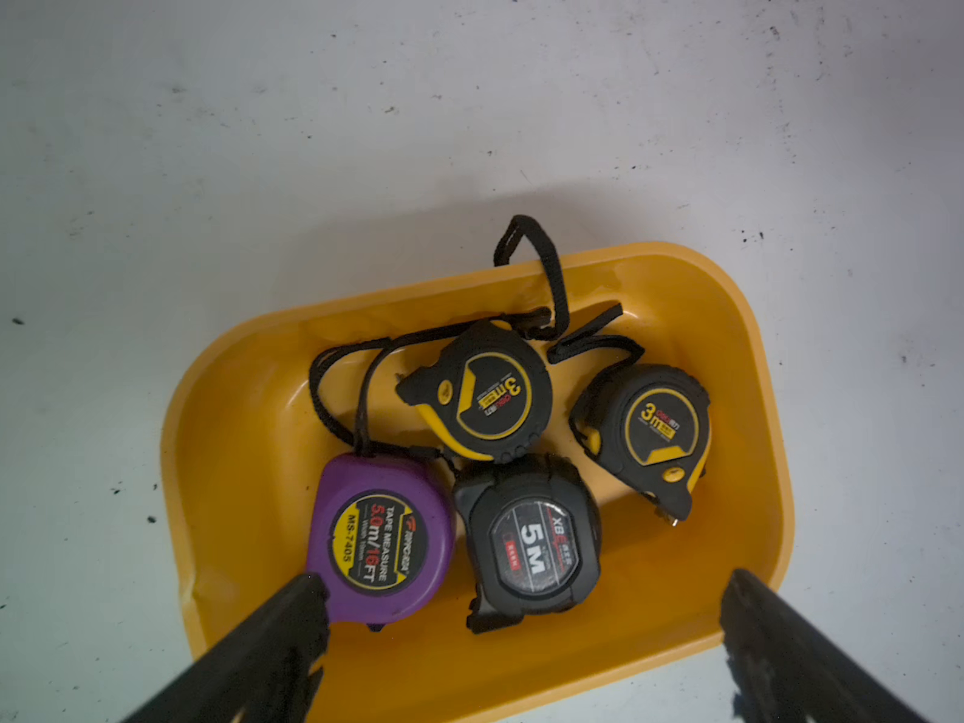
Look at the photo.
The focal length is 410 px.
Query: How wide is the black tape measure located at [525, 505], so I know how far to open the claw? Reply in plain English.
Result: In reality, the black tape measure located at [525, 505] is 6.2 cm wide.
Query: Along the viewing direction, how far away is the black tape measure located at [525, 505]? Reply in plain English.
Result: The black tape measure located at [525, 505] is at a depth of 18.8 cm.
